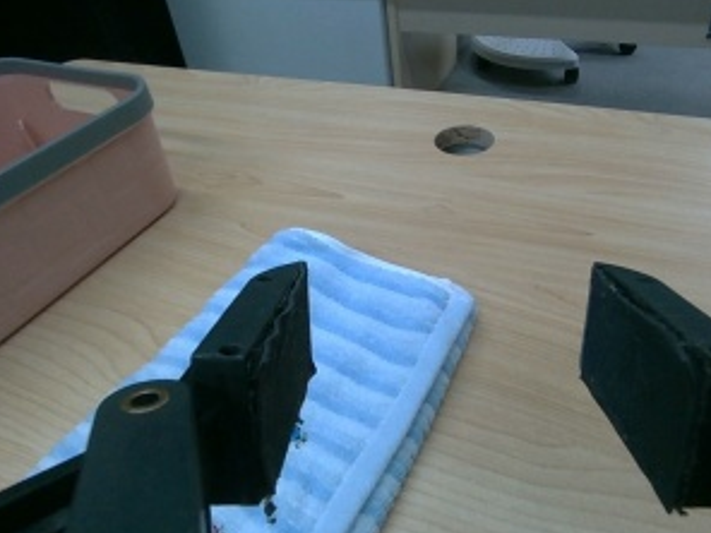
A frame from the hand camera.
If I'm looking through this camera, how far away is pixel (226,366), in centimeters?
7.1 centimeters

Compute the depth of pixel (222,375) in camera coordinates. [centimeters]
7.2 centimeters

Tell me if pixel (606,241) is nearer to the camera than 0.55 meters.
Yes

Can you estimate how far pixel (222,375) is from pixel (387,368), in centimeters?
18.1 centimeters

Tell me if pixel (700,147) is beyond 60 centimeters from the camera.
No

